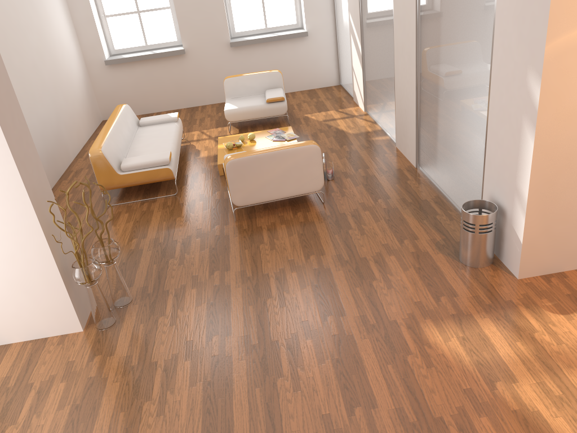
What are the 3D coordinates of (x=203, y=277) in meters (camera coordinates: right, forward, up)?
(-0.70, 4.07, -0.50)

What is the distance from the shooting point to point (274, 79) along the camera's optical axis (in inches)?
300

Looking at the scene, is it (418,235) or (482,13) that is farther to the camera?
(418,235)

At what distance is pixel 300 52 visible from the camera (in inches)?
342

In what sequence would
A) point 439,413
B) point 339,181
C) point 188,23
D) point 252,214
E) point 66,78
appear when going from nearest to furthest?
point 439,413 < point 252,214 < point 339,181 < point 66,78 < point 188,23

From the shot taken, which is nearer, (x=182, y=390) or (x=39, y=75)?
(x=182, y=390)

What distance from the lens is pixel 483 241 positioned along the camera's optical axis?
363 cm

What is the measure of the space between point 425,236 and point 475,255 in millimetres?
577

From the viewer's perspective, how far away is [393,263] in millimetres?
3932

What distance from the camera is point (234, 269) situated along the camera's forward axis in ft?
13.5

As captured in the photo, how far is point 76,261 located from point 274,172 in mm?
1940

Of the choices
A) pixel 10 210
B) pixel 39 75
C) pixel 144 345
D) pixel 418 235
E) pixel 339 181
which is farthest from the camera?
pixel 39 75

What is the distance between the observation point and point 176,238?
4703 millimetres

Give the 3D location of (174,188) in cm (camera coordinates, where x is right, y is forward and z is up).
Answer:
(-132, 578, 33)

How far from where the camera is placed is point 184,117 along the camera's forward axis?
8.37 m

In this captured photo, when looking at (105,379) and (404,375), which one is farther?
(105,379)

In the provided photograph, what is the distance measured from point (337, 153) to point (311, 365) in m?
3.50

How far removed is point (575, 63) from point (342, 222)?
2.27 metres

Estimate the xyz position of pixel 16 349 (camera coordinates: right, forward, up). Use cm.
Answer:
(-193, 355, -95)

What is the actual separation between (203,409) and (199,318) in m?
0.84

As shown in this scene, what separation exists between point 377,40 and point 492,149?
10.2 ft

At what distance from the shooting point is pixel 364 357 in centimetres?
308

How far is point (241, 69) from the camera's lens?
28.6 feet
